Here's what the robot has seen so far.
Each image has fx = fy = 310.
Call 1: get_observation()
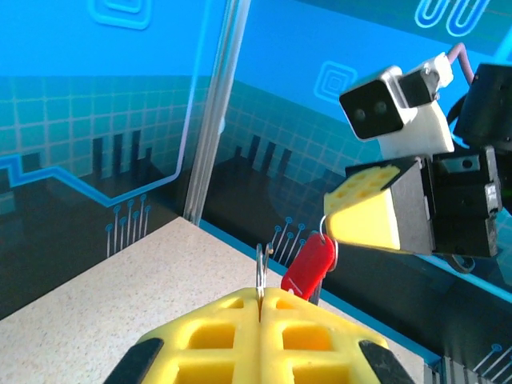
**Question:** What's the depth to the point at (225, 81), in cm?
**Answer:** It's 73.4 centimetres away.

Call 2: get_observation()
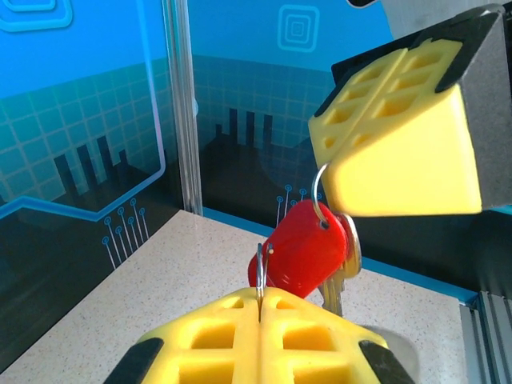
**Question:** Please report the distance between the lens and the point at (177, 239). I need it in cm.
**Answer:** It's 77.8 centimetres away.

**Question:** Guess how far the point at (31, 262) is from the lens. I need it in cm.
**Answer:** 50.4 centimetres, roughly.

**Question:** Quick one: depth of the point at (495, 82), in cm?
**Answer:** The point at (495, 82) sits about 8.6 centimetres away.

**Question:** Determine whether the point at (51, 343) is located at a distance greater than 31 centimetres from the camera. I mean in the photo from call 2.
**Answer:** yes

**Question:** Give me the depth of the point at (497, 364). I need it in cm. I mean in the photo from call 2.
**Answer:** 54.3 centimetres or so.

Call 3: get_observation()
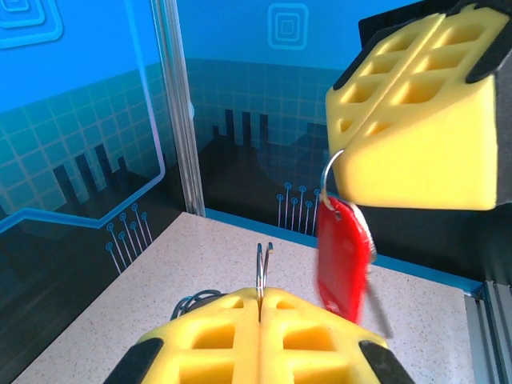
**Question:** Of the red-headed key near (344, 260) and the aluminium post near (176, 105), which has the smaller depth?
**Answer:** That would be the red-headed key.

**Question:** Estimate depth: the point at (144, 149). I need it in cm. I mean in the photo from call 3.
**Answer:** The camera is 68.9 centimetres from the point at (144, 149).

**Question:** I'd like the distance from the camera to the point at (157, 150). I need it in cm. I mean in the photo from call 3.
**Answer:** 72.8 centimetres, roughly.

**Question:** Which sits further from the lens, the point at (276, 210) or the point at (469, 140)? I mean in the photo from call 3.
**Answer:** The point at (276, 210) lies farther out.

